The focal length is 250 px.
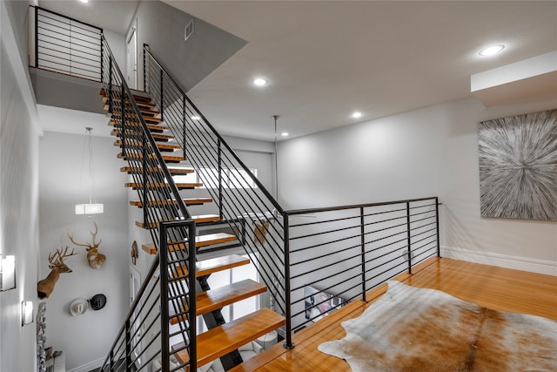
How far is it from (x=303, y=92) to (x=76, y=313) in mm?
6521

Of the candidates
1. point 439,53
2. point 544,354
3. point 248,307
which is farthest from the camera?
point 248,307

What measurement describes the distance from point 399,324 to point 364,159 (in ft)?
11.2

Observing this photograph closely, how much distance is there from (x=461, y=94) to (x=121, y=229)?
286 inches

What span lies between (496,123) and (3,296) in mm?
5487

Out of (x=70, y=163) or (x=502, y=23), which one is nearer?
(x=502, y=23)

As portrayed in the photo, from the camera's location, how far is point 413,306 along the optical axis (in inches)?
99.1

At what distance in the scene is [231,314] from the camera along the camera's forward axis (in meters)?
6.87

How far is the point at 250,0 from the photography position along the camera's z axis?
1.84 meters

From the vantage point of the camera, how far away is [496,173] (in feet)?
11.4

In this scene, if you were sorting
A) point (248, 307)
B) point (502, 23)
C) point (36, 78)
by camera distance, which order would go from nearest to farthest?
point (502, 23) → point (36, 78) → point (248, 307)

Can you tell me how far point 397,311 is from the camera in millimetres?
2438

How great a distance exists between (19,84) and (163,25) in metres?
2.31

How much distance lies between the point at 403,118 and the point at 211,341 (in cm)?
443

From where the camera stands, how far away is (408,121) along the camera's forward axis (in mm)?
4406

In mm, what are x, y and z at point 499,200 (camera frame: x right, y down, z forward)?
(3025, 203, 3467)

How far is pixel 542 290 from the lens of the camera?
2820 mm

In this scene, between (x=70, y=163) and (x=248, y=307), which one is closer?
(x=70, y=163)

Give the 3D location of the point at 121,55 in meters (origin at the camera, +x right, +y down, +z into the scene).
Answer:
(-4.07, -3.38, 6.54)

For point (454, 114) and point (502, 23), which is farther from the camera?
point (454, 114)

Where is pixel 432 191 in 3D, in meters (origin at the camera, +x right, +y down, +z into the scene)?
(2.52, 0.09, 4.12)

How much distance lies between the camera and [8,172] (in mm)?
2084

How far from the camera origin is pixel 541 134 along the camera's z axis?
314 cm
